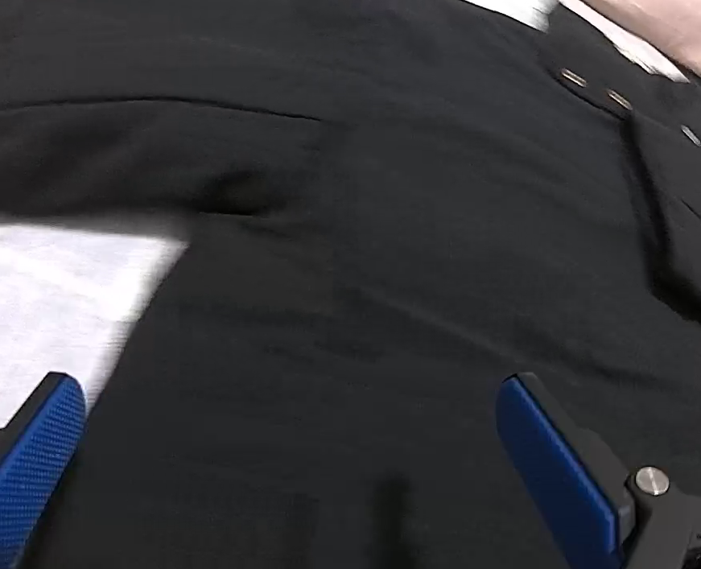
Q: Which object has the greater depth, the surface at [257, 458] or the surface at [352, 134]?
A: the surface at [352, 134]
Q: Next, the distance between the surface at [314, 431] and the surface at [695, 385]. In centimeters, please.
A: 19.1 cm
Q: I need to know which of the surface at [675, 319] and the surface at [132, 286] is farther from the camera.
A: the surface at [675, 319]
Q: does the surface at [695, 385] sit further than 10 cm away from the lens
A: yes
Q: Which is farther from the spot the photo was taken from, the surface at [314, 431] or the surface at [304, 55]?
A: the surface at [304, 55]
